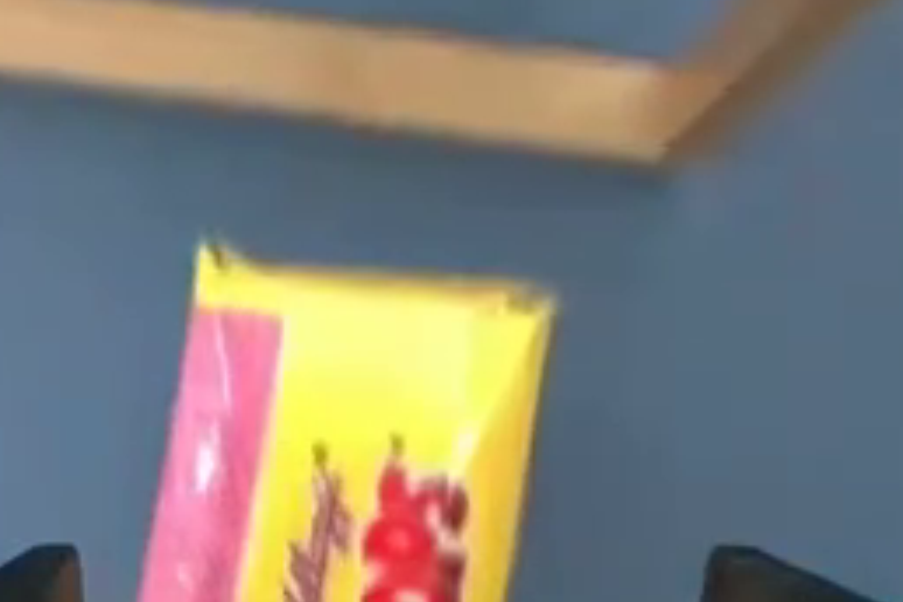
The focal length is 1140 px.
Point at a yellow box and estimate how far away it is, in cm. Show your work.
Position in the image: (337, 579)
Endpoints: (150, 538), (506, 598)
Apparent size = sqrt((506 - 150)**2 + (598 - 538)**2) = 361 px
Real size ~ 4.0 cm
Depth = focal length * real size / apparent size = 1140 * 4.0 / 361 = 12.6 cm
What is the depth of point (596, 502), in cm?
26.2
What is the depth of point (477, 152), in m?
0.257
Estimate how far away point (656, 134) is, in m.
0.242
